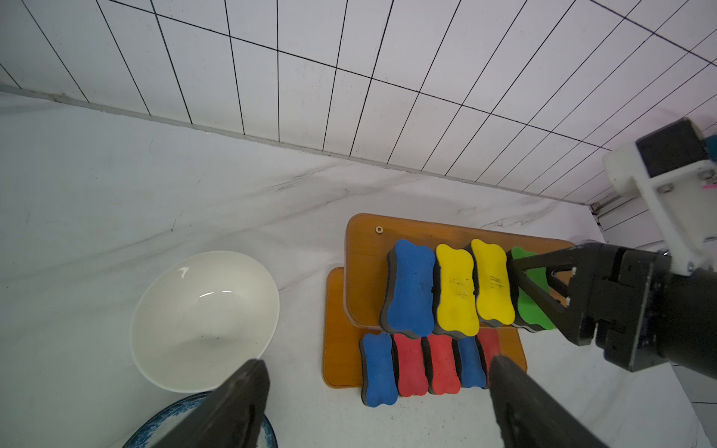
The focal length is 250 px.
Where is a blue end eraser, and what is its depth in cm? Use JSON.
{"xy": [407, 311], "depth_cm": 18.5}
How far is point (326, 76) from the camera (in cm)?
35.9
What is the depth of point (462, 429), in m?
0.309
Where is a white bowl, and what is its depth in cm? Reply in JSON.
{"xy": [205, 319], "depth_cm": 27.1}
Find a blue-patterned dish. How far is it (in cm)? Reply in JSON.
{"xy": [155, 428], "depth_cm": 19.6}
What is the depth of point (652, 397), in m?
0.418
